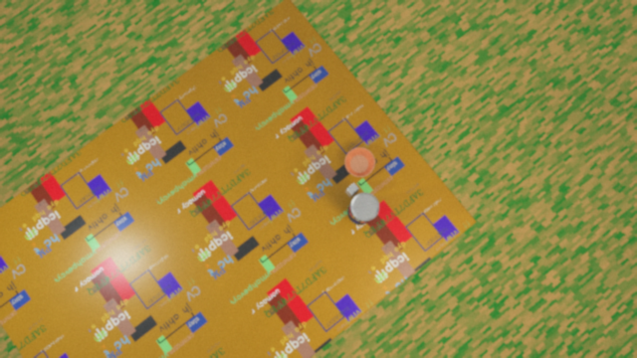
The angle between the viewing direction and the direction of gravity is 9°.
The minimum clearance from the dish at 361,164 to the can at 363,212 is 4.6 centimeters.
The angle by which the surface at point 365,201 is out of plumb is 90°.
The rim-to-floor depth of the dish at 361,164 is 2.0 centimeters.
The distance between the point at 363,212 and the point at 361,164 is 17.4 centimeters.
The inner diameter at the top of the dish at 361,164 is 6.0 centimeters.
